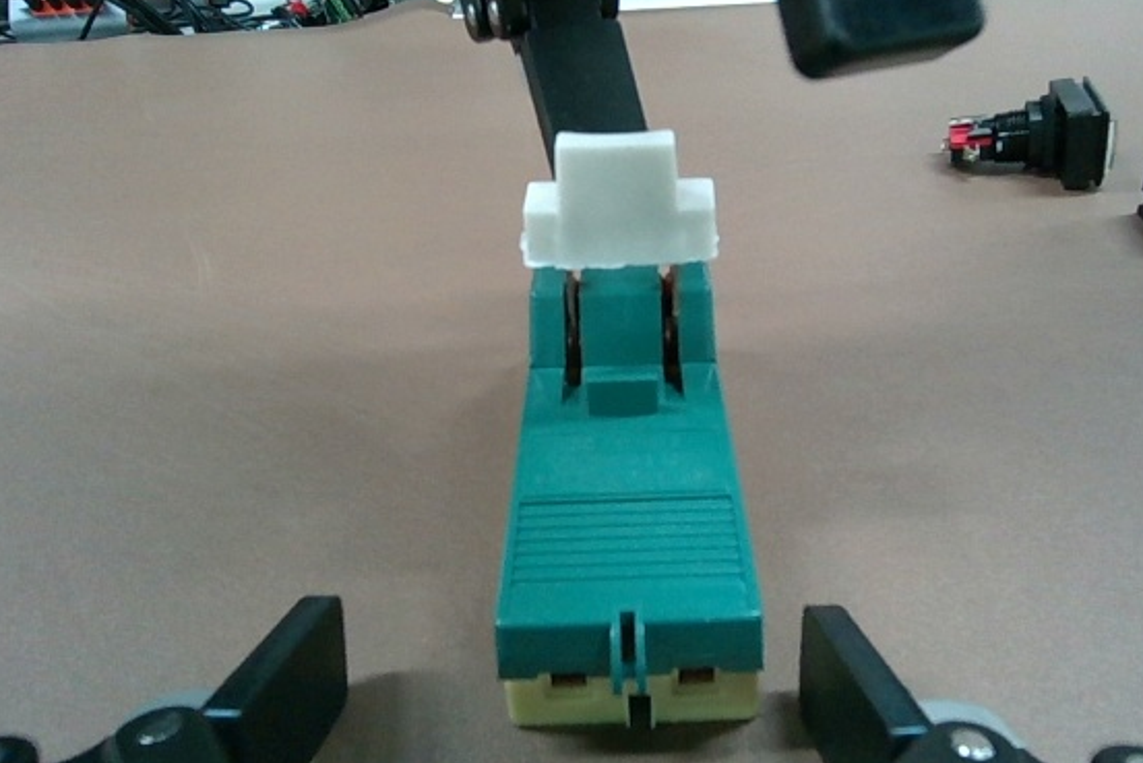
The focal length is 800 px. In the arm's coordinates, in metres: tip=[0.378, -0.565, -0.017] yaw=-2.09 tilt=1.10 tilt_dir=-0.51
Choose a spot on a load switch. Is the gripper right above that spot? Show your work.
Load switch: at (625, 524)
Going straight down, the gripper lands at: (576, 646)
Error right in the image: about 0.011 m
Error up in the image: about -0.002 m
Image right, in the arm's axes = (cos(yaw), sin(yaw)) = (cos(-2.09), sin(-2.09)) = (-0.496, -0.868)
Image up, in the arm's axes = (-sin(yaw), cos(yaw)) = (0.868, -0.496)
Move = error right * image right + error up * image up = 0.011 * (-0.496, -0.868) + (-0.002) * (0.868, -0.496) = (-0.007, -0.009) m
Target = tip + move = (0.378, -0.565) + (-0.007, -0.009) = (0.371, -0.574) m
Distance to move = sqrt((-0.007)^2 + (-0.009)^2) = 0.011 m
Lined up (within 0.02 m)? 0.011 < 0.02, so yes
